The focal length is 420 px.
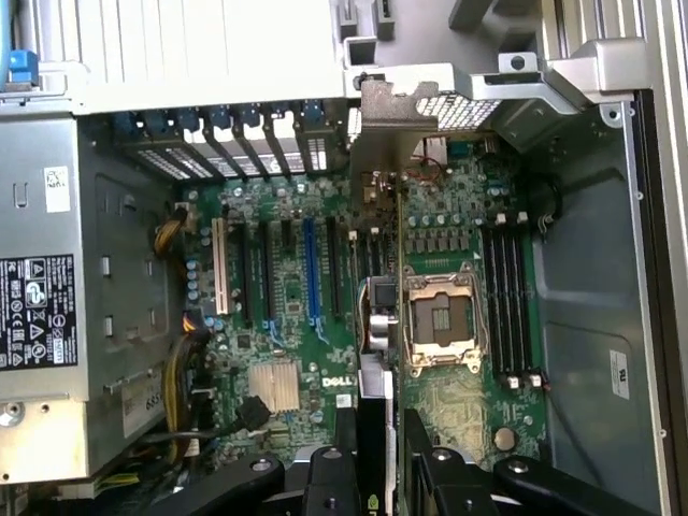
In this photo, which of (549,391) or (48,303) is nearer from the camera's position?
(48,303)

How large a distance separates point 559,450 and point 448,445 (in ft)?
0.313

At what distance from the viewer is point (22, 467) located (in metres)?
0.236

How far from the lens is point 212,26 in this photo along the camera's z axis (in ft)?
1.377

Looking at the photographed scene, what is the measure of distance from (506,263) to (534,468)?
32.3 cm

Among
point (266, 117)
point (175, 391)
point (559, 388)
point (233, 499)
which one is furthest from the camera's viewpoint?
point (559, 388)

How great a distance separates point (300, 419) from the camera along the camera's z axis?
0.382 meters

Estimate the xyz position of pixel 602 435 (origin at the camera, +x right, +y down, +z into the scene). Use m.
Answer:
(0.187, 0.125, 0.302)

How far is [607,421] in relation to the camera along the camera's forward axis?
11.56 inches

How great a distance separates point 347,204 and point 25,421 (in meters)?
0.282

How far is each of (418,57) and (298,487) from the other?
0.417 metres

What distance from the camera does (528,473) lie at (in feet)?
0.294

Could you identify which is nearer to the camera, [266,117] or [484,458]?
[266,117]

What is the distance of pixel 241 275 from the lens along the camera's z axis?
0.389 m

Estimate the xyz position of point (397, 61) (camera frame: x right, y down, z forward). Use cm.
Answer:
(5.3, -19.8, 41.4)

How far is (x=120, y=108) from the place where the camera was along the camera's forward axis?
0.242 metres

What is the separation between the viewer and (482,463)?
1.259 ft
